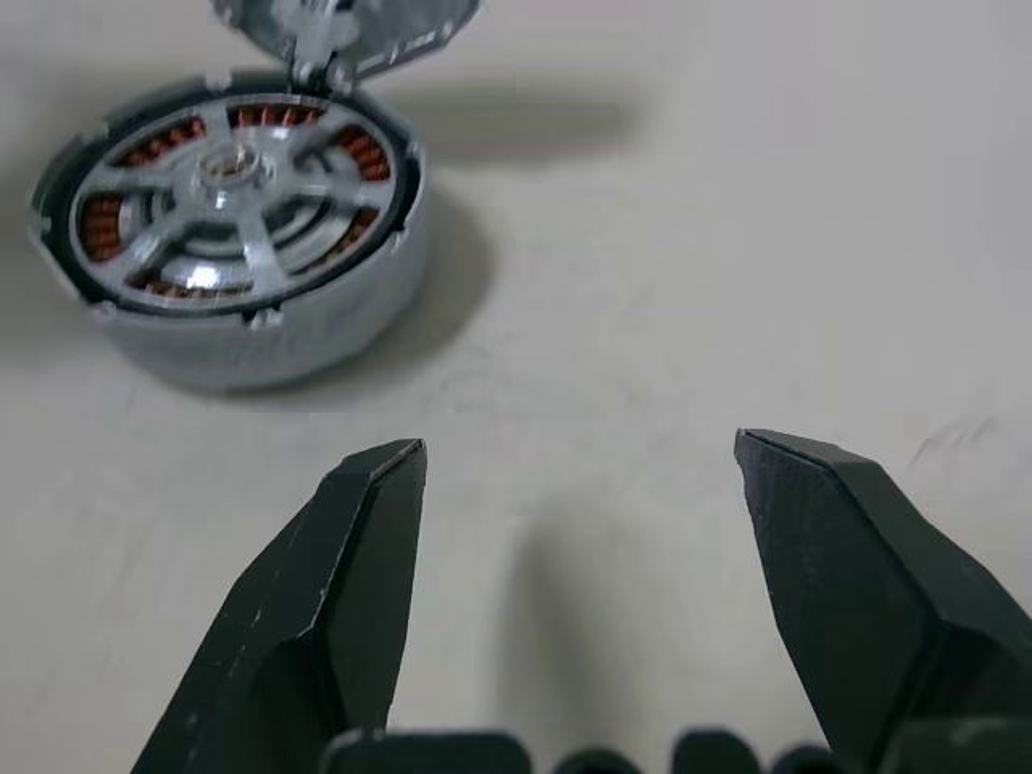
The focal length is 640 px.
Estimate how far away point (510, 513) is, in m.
0.137
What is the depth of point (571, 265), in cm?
17.6
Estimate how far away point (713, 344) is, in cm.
16.3
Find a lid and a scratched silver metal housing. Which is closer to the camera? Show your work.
Lid: at (345, 41), depth ≈ 17.3 cm
Scratched silver metal housing: at (234, 226), depth ≈ 14.9 cm
Compare the depths: 14.9 < 17.3
Closer to the camera: scratched silver metal housing
